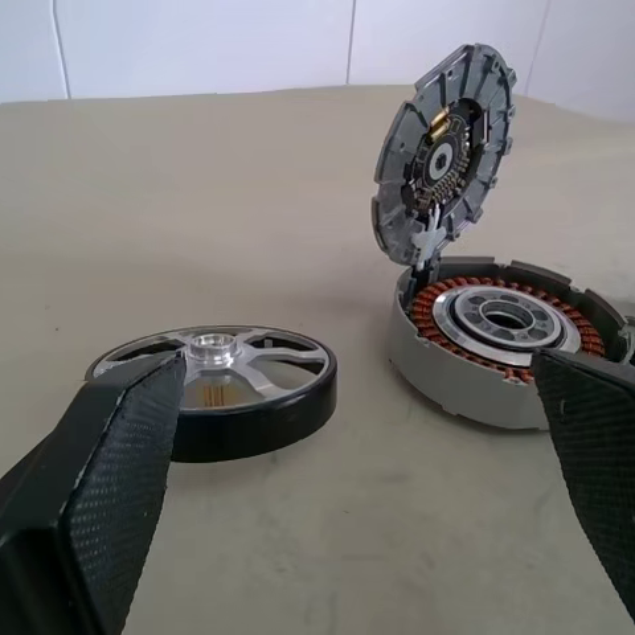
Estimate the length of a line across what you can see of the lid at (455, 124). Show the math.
Physical size ≈ 8.4 cm
Edges: (397, 262), (489, 47)
Size in pixels = √((489 - 397)² + (262 - 47)²) = 234 px
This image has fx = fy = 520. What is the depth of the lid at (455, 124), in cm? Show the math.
Distance = focal length · physical size / size in pixels = 520 · 8.4 / 234 = 18.7 cm
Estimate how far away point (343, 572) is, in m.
0.136
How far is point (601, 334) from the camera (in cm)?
20.2
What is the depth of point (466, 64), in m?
0.182
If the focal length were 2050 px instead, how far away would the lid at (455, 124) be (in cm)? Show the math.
Distance = focal length · physical size / size in pixels = 2050 · 8.4 / 234 = 73.6 cm
